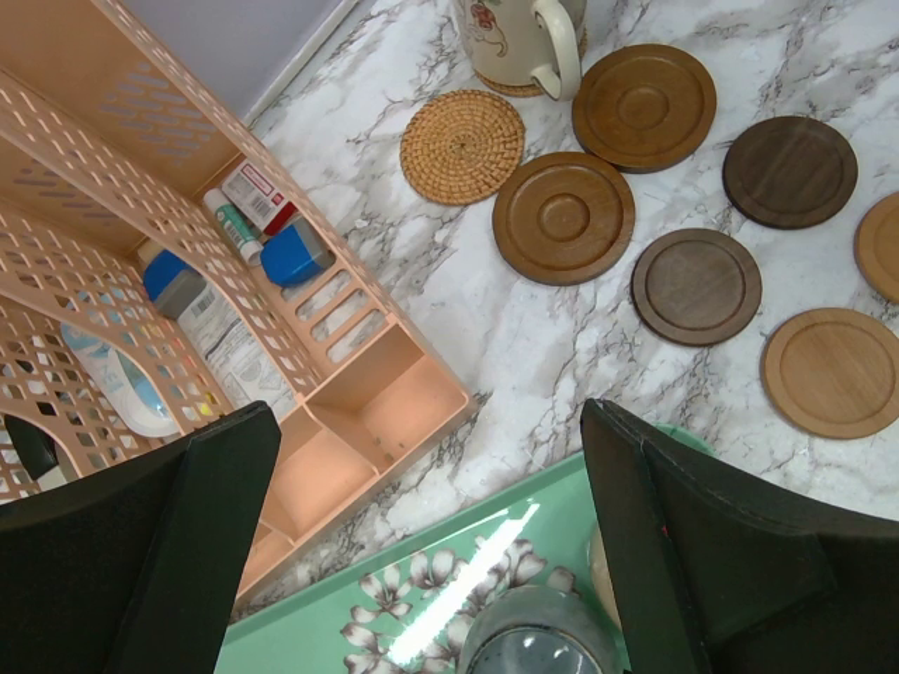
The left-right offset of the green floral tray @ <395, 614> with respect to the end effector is 3.6 cm left.
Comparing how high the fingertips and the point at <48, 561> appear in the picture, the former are higher.
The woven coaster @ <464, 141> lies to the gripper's right.
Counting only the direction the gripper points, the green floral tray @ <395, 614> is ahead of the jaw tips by 2.4 cm.
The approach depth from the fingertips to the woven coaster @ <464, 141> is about 34.9 cm.
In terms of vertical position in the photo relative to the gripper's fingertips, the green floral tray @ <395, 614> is further down.
